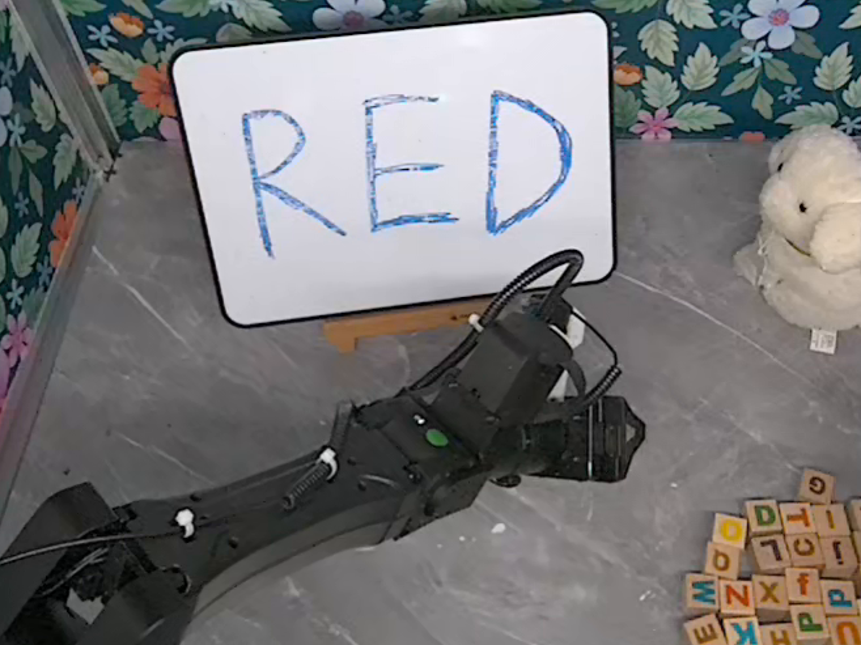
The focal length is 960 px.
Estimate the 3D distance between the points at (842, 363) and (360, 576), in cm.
54.5
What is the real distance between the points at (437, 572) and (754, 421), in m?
0.35
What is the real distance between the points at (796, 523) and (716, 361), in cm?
20.8
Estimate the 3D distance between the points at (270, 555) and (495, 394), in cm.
19.2
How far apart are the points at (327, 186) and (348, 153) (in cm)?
4.2
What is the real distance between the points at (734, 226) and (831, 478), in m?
0.34
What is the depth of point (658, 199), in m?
1.19
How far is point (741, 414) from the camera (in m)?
0.99
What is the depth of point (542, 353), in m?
0.66
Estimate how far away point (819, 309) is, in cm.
101.3
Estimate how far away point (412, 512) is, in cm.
59.9
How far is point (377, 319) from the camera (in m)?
0.99
